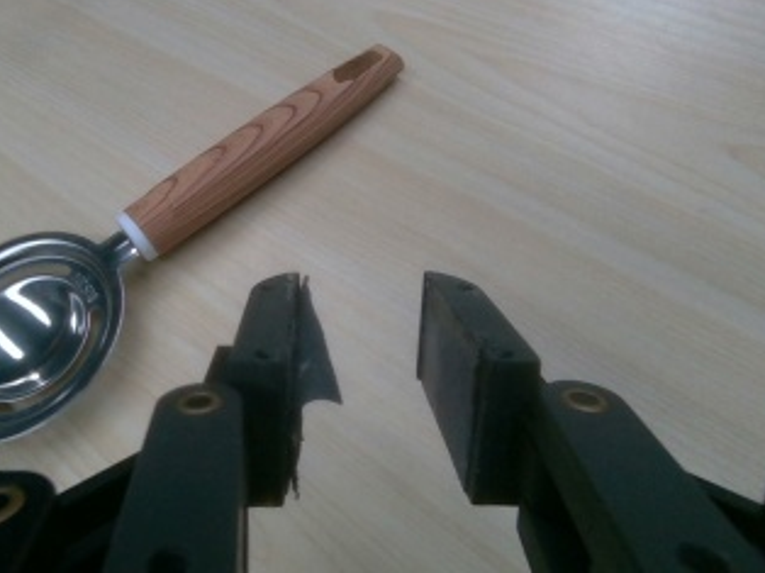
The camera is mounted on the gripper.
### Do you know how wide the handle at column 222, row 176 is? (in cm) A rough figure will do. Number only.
2

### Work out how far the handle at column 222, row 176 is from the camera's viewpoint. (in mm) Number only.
181

